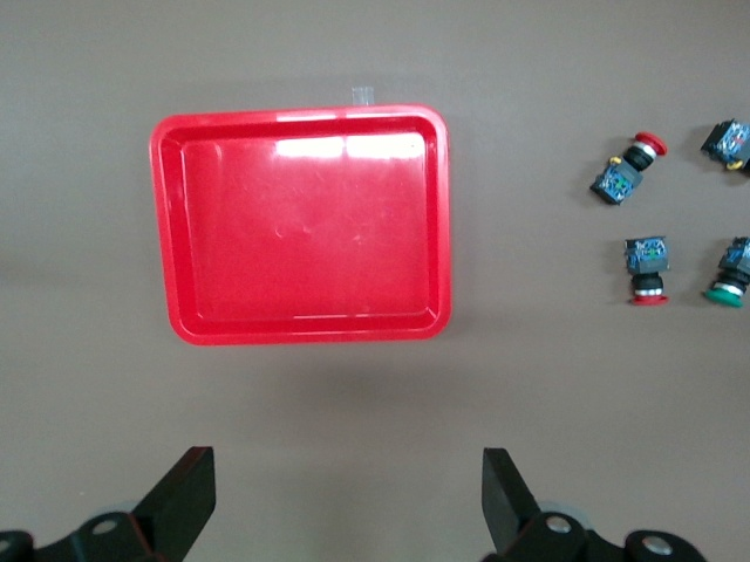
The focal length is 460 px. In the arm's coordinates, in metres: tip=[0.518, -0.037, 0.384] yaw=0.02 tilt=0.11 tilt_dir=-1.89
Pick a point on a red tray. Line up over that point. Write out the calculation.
Red tray: pixel (302, 114)
Spot straight below the gripper: (382, 275)
Gap right in the image ≈ -0.082 m
Gap up in the image ≈ 0.184 m
Image right, in the arm's axes = (cos(yaw), sin(yaw)) = (cos(0.02), sin(0.02)) = (1.000, 0.020)
Image up, in the arm's axes = (-sin(yaw), cos(yaw)) = (-0.020, 1.000)
Move = gap right * image right + gap up * image up = -0.082 * (1.000, 0.020) + 0.184 * (-0.020, 1.000) = (-0.086, 0.182) m
Target = tip + move = (0.518, -0.037) + (-0.086, 0.182) = (0.432, 0.145) m
Distance to move = sqrt((-0.086)^2 + 0.182^2) = 0.201 m
Already lined up (within 0.02 m)? 0.201 >= 0.02, so no
